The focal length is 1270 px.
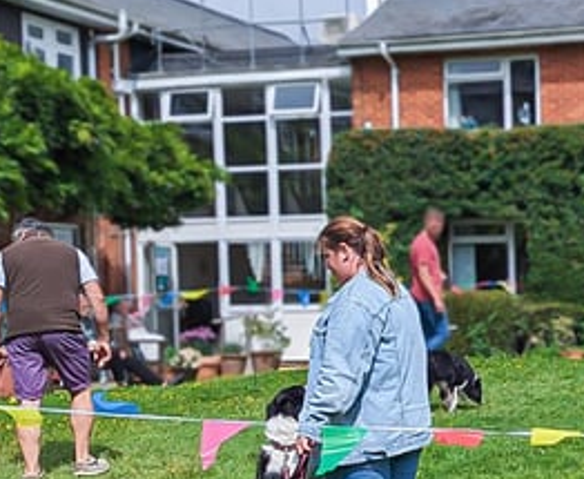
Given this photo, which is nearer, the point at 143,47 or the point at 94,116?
the point at 94,116

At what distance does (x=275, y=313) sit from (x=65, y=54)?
20.6 feet

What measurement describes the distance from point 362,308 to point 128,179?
14464mm

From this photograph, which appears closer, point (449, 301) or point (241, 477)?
point (241, 477)

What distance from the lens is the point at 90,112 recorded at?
17.5 m

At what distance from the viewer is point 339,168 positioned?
23383 mm

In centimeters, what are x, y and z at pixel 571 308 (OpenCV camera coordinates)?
(469, 116, 2114)

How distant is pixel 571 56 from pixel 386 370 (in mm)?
18794

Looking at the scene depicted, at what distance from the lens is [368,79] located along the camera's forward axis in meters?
23.7

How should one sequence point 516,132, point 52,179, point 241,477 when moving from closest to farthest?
point 241,477, point 52,179, point 516,132

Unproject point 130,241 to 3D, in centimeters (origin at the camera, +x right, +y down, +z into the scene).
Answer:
(-327, 5, 2602)

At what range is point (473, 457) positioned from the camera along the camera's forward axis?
8.37m

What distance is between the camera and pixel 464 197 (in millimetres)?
22689

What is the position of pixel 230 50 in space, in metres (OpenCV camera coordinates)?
(-1.41, -4.38, 29.76)

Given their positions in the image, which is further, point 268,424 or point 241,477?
point 241,477

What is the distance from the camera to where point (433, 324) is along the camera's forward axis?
1212 cm

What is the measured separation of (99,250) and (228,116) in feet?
13.2

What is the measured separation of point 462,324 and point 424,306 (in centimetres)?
663

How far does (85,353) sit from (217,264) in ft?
60.9

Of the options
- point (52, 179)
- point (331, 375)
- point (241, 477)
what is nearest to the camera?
point (331, 375)

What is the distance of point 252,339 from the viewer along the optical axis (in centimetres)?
2031

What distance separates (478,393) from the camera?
1086cm

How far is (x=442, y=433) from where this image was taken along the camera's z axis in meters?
5.32
